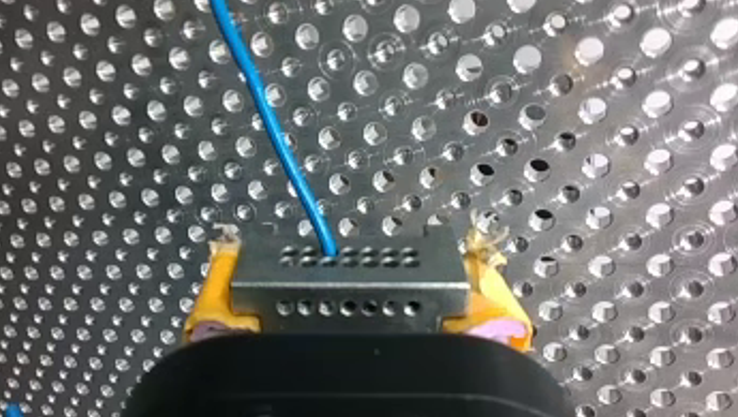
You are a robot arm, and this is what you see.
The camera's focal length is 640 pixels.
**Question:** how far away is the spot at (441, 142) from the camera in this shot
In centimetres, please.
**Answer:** 24.6cm from the camera.

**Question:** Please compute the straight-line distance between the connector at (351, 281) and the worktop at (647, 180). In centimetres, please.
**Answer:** Around 15.3cm.

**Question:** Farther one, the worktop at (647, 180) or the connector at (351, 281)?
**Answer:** Looks like the worktop.

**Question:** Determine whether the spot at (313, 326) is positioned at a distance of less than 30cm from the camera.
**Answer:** Yes

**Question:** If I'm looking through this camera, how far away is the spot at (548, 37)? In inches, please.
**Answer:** Looks like 8.6in.

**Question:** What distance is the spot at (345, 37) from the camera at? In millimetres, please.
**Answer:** Close to 241mm.

